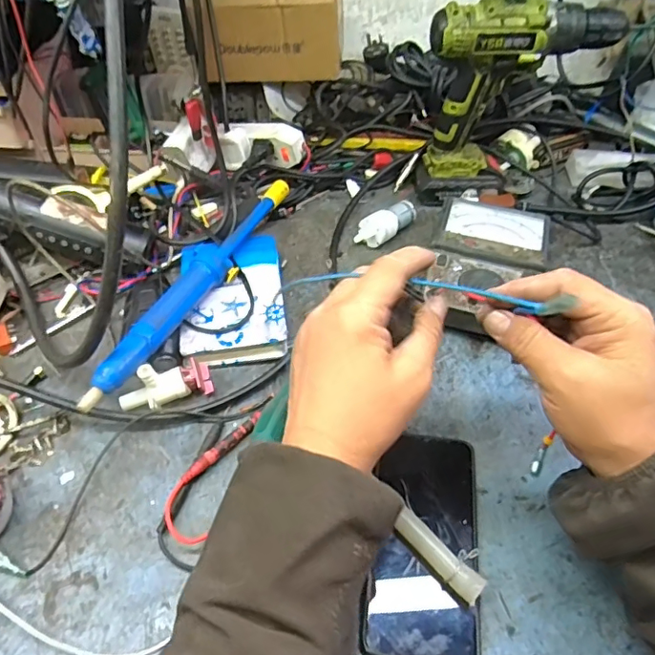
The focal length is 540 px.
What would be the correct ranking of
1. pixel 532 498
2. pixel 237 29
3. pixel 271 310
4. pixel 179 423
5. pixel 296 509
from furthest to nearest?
pixel 237 29
pixel 271 310
pixel 179 423
pixel 532 498
pixel 296 509

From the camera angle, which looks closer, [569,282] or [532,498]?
[569,282]

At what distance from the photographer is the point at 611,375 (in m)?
0.299

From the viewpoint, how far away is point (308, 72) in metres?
0.666

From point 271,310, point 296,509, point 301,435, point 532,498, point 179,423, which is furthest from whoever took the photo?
point 271,310

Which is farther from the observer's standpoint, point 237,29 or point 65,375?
point 237,29

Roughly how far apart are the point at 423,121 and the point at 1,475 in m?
0.624

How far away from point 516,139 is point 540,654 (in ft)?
1.845

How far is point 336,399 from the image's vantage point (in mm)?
303

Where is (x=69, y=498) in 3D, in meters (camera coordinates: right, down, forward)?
(-0.201, 0.133, 0.420)

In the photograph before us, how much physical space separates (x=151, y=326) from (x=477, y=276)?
1.011 feet

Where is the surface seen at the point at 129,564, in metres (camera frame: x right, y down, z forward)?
(-0.142, 0.171, 0.388)

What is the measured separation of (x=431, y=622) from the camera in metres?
0.356

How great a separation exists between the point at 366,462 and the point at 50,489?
0.895 feet

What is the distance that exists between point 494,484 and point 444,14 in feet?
1.451

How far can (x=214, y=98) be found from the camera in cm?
64.9

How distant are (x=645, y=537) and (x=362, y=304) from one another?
0.201 metres

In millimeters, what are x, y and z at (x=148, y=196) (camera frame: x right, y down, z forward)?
(-205, -150, 618)

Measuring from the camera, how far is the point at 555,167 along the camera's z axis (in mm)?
698

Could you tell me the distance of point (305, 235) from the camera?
62.9 cm

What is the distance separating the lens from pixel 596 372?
30.1cm

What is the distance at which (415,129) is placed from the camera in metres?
0.733

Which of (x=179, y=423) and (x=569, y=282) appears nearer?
(x=569, y=282)
